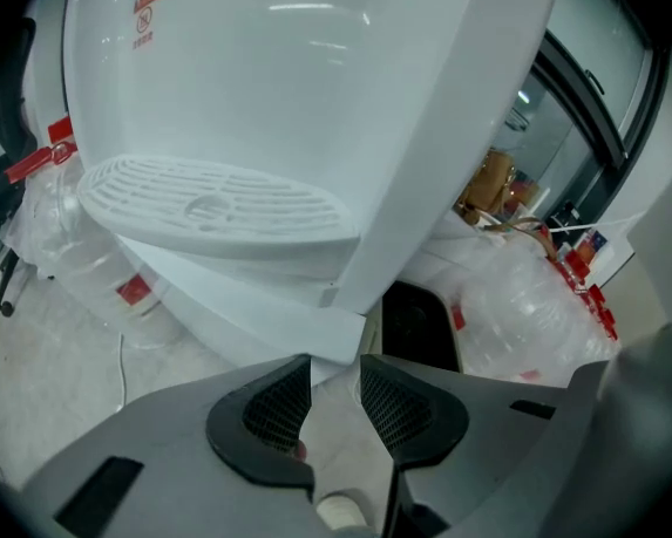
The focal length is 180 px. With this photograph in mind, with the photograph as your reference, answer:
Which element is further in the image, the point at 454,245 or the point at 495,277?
the point at 454,245

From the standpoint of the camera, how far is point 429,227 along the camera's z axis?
65 mm

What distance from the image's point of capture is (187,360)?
33.3 centimetres

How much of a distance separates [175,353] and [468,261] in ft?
2.603

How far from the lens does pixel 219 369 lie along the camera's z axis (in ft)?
1.111

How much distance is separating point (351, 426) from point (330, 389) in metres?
0.107

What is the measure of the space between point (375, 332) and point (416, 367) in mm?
257

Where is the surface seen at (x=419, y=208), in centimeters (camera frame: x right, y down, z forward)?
(3.1, -2.3, 6.1)

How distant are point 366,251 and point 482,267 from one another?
0.434 m

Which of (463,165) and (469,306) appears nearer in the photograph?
(463,165)

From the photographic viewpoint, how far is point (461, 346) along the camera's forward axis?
0.331 m

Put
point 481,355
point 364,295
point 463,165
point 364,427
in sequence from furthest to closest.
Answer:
point 364,427, point 481,355, point 364,295, point 463,165

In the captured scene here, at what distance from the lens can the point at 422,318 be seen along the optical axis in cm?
43.6

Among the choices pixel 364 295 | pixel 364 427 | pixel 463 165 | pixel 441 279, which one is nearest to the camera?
pixel 463 165

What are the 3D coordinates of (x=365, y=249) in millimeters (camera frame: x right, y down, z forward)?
(15, -10, 91)

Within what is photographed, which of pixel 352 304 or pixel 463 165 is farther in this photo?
pixel 352 304

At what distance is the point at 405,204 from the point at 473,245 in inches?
17.72

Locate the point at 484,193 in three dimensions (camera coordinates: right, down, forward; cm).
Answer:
(35.9, -18.0, 33.5)

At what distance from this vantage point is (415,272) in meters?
0.453

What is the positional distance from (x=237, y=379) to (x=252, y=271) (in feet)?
0.190

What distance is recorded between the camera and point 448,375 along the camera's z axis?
0.059m

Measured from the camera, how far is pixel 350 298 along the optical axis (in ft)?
0.334

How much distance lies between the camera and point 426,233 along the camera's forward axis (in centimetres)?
6.8
